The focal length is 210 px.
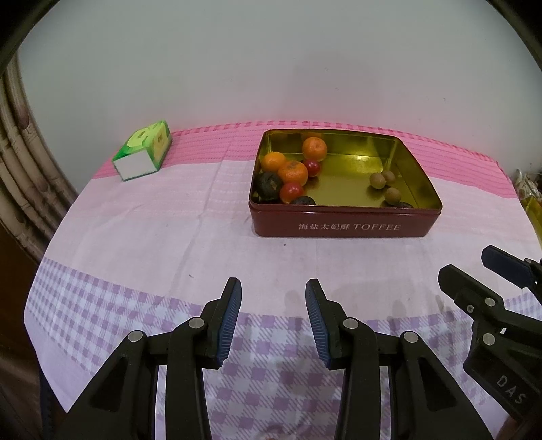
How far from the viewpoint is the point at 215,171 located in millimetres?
335

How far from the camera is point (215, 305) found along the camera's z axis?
0.301 ft

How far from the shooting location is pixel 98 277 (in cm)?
22.1

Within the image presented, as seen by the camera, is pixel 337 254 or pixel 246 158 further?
pixel 246 158

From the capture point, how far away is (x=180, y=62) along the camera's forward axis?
322 millimetres

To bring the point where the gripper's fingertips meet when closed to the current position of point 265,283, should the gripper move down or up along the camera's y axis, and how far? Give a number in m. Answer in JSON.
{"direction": "down", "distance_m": 0.022}

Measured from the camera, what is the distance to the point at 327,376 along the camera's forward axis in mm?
147

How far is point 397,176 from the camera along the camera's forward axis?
0.978 ft

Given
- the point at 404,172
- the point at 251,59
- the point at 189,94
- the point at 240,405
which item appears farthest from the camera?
the point at 189,94

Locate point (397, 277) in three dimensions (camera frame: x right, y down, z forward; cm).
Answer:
(13.9, 5.3, 19.8)

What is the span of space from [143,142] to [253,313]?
36.6 centimetres

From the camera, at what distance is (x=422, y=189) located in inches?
9.33

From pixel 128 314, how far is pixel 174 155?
1.094ft

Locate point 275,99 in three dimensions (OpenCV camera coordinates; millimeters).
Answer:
(7, -282, 391)

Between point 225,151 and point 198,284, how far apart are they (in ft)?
0.863

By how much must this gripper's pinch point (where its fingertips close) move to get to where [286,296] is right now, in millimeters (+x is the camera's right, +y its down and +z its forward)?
(14, 32, 69)

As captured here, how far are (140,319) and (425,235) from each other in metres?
0.367

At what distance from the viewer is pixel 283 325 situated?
0.182m

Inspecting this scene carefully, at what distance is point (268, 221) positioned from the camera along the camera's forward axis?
8.82 inches

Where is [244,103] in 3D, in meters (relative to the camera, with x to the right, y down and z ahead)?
(-0.063, -0.281, 0.404)

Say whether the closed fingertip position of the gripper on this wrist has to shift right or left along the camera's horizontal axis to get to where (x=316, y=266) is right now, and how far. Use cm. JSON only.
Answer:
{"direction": "right", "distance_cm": 4.7}

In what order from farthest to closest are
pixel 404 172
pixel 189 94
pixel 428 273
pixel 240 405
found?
pixel 189 94
pixel 404 172
pixel 428 273
pixel 240 405

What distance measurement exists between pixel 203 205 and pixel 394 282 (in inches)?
10.47

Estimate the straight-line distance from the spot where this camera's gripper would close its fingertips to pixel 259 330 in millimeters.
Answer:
79

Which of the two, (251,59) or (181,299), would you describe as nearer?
(181,299)

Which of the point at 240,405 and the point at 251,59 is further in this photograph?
the point at 251,59

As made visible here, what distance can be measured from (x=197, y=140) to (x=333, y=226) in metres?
0.366
